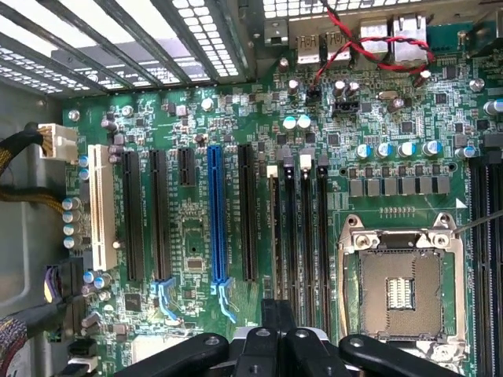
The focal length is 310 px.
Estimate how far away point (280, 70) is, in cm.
20.2
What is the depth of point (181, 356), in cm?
9.1
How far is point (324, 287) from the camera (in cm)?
20.2
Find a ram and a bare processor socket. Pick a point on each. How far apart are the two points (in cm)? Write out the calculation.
Ram: pixel (273, 236), depth: about 20.6 cm
Bare processor socket: pixel (402, 291), depth: about 19.7 cm
Offset in the image plane: about 8.9 cm
Depth offset = 20.6 - 19.7 = 0.9 cm
Straight-line distance = sqrt(offset in the image plane^2 + depth offset^2) = sqrt(8.9^2 + 0.9^2) = 8.9 cm
